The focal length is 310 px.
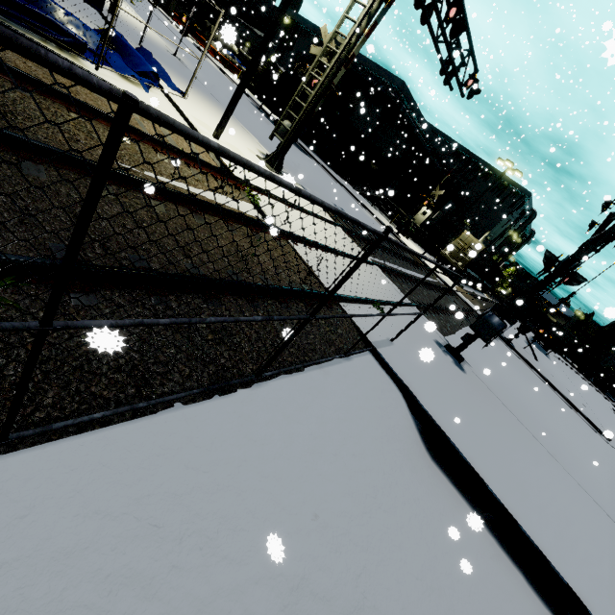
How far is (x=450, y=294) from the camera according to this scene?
2164 cm

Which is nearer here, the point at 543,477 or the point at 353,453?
the point at 353,453

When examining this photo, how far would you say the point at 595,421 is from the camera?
67.9ft

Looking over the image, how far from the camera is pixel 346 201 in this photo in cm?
2391

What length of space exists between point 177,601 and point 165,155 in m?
6.97

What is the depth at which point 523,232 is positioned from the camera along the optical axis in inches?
2810

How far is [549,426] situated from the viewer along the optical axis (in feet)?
39.4

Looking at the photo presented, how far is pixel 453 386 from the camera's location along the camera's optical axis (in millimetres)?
7250

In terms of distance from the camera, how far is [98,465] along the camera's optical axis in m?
2.01

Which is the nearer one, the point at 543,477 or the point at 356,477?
the point at 356,477

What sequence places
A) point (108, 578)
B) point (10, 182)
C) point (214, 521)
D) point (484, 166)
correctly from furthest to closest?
1. point (484, 166)
2. point (10, 182)
3. point (214, 521)
4. point (108, 578)

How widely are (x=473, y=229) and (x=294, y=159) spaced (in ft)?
145

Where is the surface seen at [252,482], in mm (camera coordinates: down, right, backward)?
(1483, -467, -2600)

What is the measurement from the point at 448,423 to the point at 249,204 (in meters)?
6.71

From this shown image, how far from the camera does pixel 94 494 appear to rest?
74.6 inches

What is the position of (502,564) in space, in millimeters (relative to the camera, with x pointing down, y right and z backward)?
(3729, 2823, -4461)

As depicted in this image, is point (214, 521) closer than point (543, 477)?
Yes

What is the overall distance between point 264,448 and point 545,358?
132ft

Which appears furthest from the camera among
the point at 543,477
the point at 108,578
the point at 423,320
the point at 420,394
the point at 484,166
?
the point at 484,166

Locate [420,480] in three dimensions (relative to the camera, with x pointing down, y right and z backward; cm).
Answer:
(258, 168, -457)

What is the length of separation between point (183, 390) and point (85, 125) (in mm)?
5096

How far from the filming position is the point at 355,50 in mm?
12430

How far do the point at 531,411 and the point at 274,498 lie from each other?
1316 centimetres
